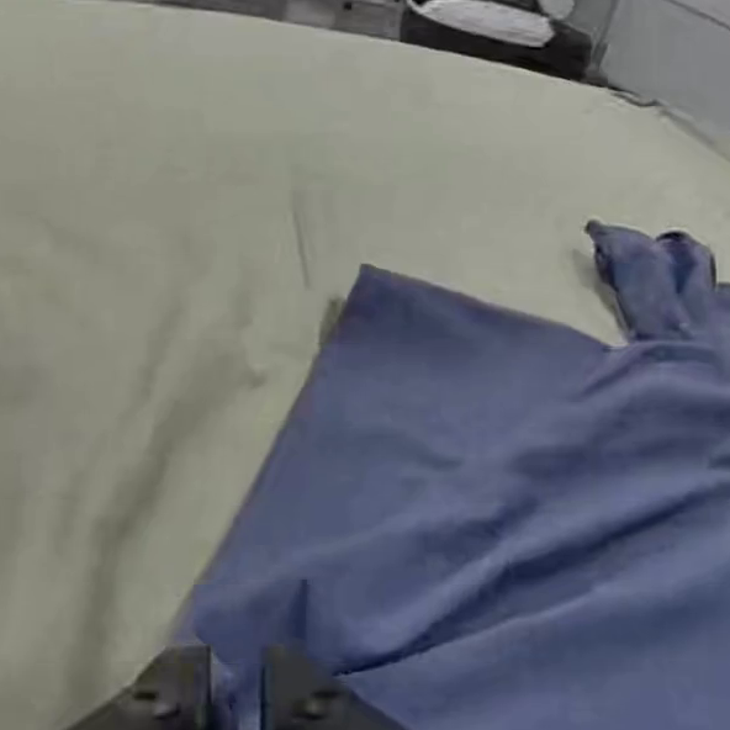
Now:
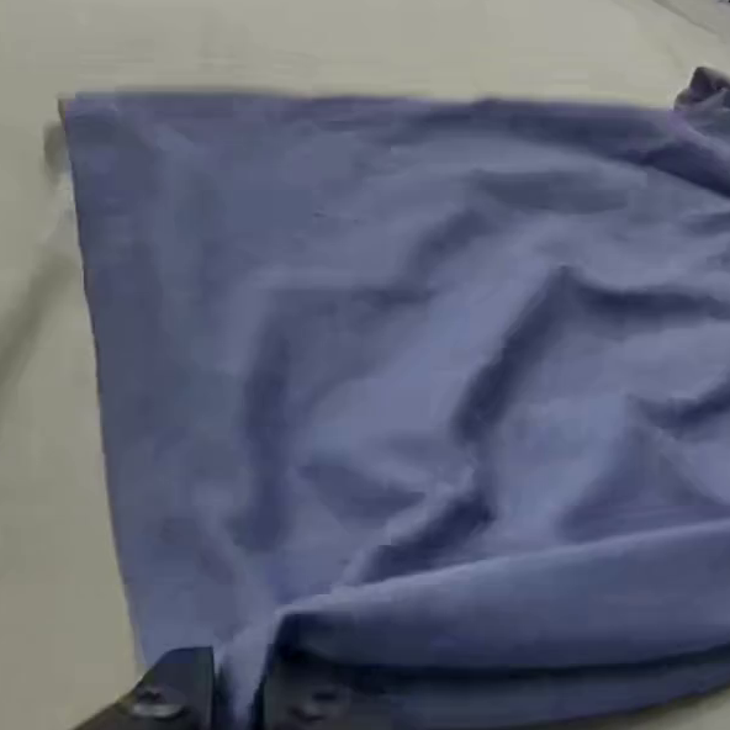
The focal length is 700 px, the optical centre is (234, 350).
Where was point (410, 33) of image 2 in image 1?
[486, 169]
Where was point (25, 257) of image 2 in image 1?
[128, 397]
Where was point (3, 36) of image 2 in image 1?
[82, 122]
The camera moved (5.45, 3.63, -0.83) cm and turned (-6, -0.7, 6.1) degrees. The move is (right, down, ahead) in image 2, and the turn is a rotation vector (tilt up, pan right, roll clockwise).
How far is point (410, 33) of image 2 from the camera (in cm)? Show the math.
In image 1: (486, 169)
Lens distortion: too large to triangulate
Depth: about 57.7 cm
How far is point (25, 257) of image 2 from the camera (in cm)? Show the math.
In image 1: (128, 397)
Lens distortion: too large to triangulate
Depth: about 31.1 cm
